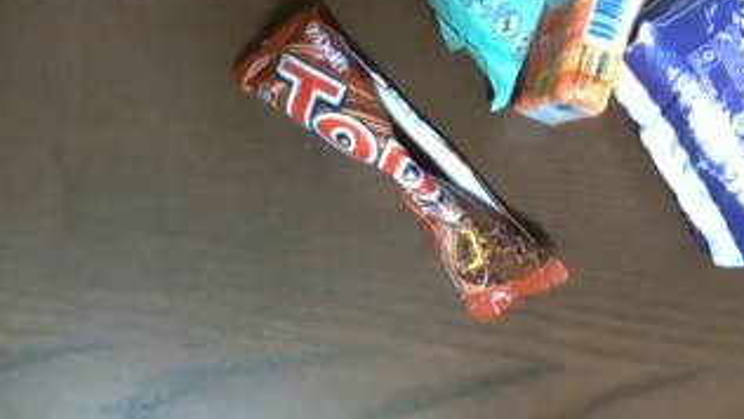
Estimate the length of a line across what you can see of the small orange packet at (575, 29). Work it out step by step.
True span ≈ 3.9 cm
Endpoints: (542, 17), (625, 49)
Apparent span = √((625 − 542)² + (49 − 17)²) = 89 px
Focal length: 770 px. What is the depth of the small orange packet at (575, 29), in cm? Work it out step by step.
Depth = focal length × true span / apparent span = 770 × 3.9 / 89 = 33.7 cm
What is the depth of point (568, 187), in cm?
38.8
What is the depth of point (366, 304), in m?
0.373
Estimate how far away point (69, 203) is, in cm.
34.9
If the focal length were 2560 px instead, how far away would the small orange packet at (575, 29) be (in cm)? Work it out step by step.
Depth = focal length × true span / apparent span = 2560 × 3.9 / 89 = 112.2 cm
